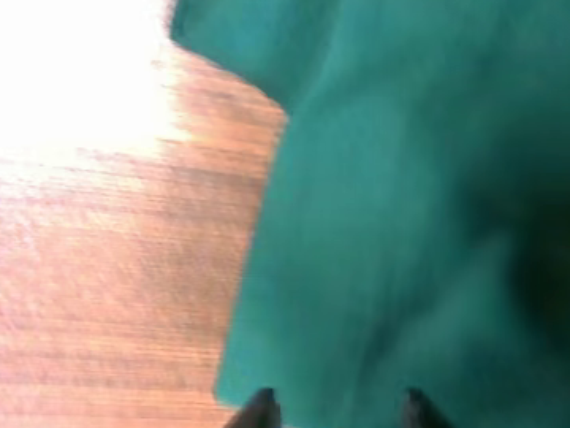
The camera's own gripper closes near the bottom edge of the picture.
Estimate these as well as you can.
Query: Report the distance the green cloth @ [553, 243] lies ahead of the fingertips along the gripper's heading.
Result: 8.0 cm
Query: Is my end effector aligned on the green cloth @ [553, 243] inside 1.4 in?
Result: No
